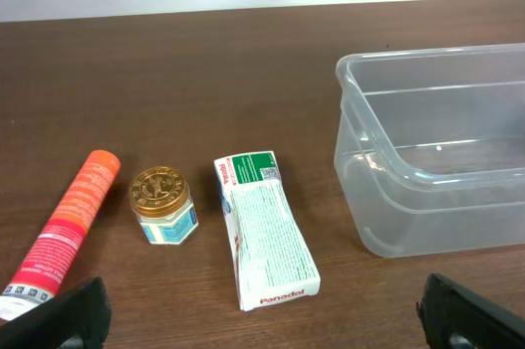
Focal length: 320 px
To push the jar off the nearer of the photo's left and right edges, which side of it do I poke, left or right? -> Right
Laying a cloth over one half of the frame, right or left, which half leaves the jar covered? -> Left
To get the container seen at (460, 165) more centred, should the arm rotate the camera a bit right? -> Yes
